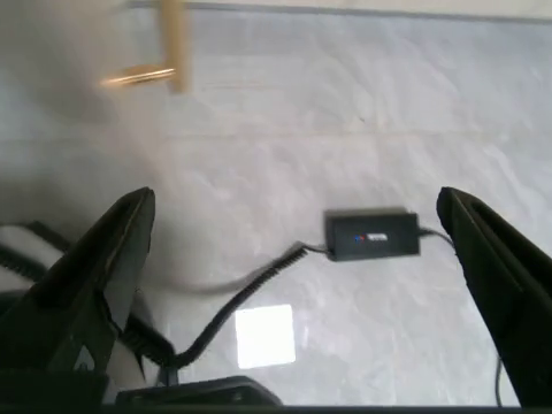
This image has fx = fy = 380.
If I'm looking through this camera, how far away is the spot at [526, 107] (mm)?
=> I'd estimate 950 millimeters.
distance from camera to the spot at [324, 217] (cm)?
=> Its depth is about 83.0 centimeters.
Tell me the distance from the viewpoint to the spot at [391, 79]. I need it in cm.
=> That's 88.5 centimeters.
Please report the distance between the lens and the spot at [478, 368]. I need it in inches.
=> That's 34.3 inches.
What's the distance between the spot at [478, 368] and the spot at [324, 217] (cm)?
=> 50.3 centimeters or so.
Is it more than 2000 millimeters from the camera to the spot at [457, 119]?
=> No
